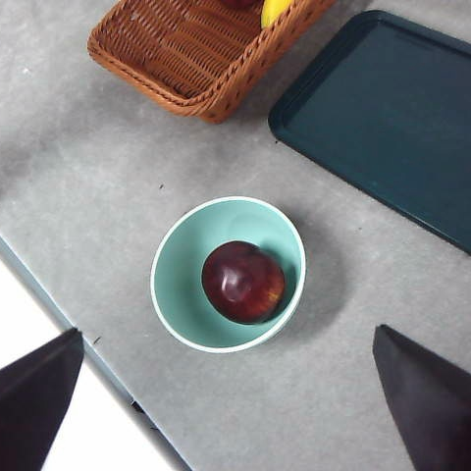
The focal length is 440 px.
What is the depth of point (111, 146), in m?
0.489
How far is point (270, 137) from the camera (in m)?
0.427
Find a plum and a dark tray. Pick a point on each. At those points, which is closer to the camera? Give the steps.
Plum: at (244, 281), depth ≈ 31.8 cm
Dark tray: at (416, 129), depth ≈ 37.8 cm
Depths: 31.8 < 37.8
Closer: plum
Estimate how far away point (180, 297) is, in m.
0.353
